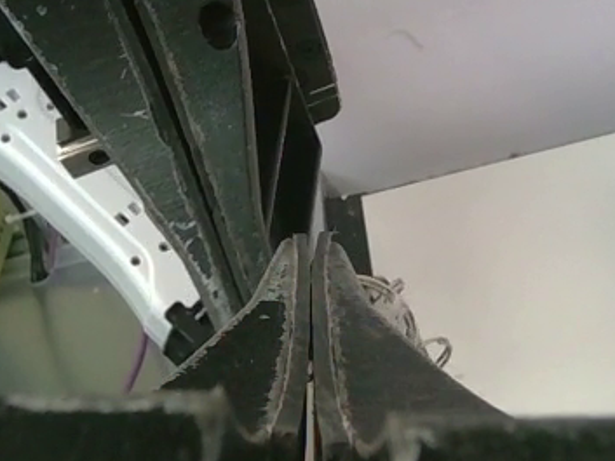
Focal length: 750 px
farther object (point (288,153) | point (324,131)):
Point (324,131)
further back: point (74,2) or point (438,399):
Point (74,2)
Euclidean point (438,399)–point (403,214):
24 in
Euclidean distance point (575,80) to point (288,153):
24 in
